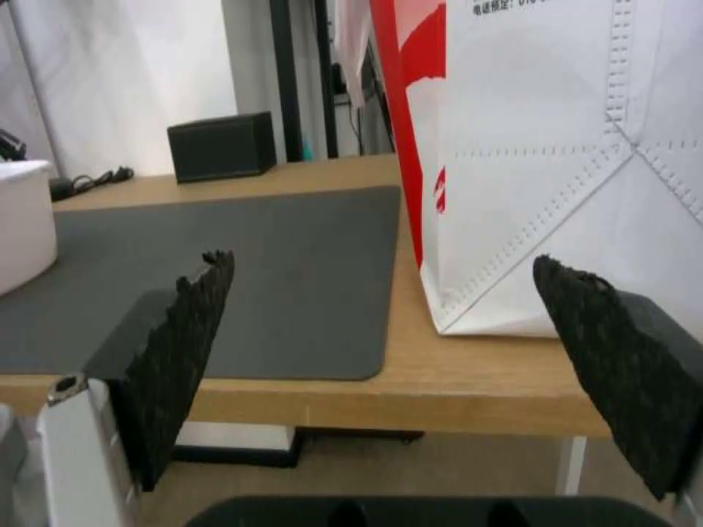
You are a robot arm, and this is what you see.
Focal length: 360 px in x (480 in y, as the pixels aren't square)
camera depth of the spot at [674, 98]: 18.1 cm.
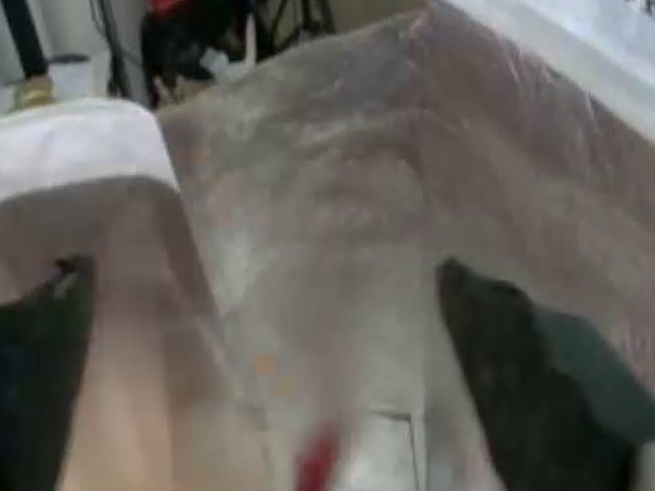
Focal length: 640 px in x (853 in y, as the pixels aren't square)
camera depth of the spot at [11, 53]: 130.8 cm.
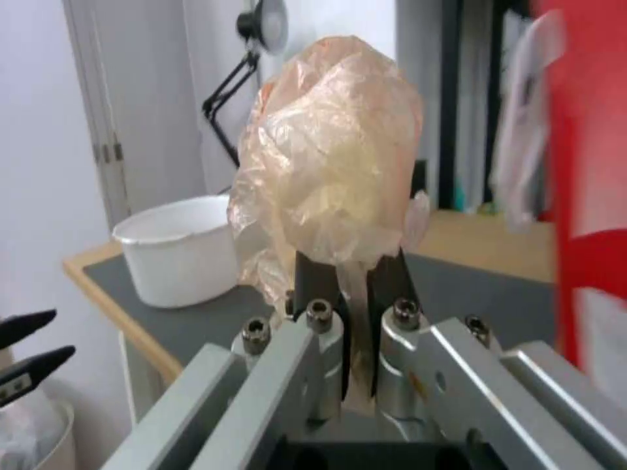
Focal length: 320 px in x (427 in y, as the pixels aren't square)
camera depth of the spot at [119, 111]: 108.7 cm.
